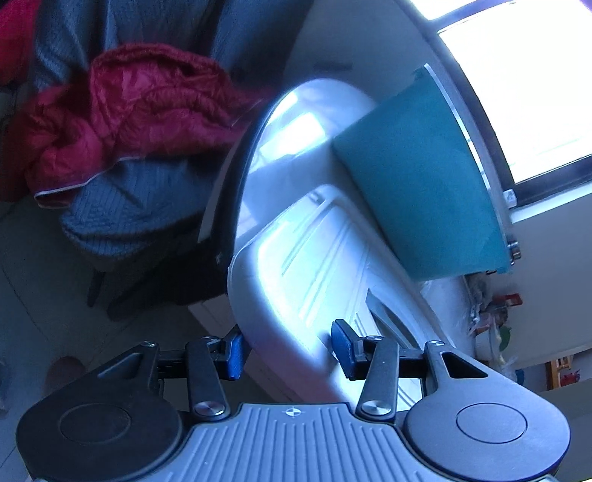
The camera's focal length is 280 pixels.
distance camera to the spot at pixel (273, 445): 48 mm
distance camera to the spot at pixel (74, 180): 347 mm
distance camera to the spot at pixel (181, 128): 545 mm
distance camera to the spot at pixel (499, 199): 769 mm
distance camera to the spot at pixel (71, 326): 615 mm
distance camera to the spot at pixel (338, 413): 58 mm
